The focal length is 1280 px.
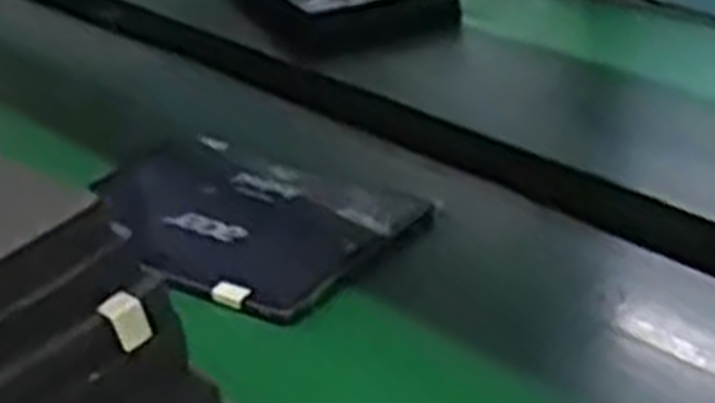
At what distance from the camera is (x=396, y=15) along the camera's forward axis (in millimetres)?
1216

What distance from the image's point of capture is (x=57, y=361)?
0.550 metres

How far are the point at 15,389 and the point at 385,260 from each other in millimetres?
338

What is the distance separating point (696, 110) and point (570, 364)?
22.40 inches

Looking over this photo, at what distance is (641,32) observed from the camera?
1238 mm

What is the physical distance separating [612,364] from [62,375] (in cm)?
32.5

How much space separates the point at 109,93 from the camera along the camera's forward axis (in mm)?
1673

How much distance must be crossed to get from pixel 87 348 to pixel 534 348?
29.1 cm

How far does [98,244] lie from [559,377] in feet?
0.962

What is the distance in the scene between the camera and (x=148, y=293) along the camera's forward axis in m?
0.576

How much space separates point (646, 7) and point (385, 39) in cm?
25.6

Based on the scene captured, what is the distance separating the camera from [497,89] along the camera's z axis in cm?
125.9

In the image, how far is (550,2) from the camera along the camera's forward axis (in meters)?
1.252

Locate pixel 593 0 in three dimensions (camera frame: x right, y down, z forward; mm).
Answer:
(231, -195, 1249)

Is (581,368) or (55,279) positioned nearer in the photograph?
(55,279)

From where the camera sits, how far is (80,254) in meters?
0.555

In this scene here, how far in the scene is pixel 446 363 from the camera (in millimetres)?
730

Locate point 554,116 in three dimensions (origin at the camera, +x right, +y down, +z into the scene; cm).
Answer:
(19.6, -8.5, 127.0)

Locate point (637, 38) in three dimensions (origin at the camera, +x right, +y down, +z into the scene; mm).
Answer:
(273, -158, 1238)
